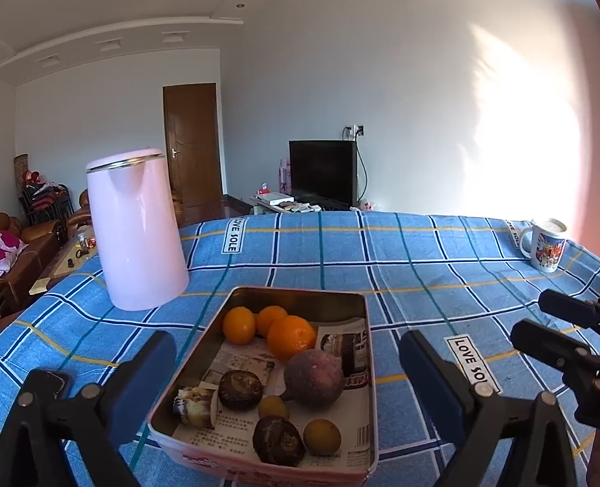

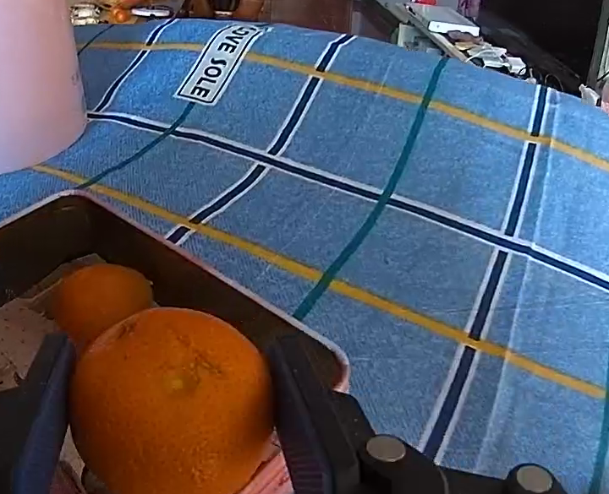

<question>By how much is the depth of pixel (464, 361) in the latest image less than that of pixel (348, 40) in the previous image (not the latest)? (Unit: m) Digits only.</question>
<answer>1.29</answer>
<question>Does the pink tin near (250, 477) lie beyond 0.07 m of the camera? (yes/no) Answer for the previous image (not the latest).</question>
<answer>Yes.</answer>
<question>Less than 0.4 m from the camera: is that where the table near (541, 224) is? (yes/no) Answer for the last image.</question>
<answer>Yes.</answer>
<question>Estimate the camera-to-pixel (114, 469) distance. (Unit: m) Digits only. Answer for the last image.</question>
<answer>0.09</answer>
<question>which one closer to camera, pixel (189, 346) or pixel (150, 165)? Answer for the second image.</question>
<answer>pixel (189, 346)</answer>
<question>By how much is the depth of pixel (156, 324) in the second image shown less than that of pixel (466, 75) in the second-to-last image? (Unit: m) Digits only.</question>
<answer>0.86</answer>
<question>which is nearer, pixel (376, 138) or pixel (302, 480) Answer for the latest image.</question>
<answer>pixel (302, 480)</answer>
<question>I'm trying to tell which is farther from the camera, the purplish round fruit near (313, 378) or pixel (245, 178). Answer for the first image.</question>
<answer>pixel (245, 178)</answer>
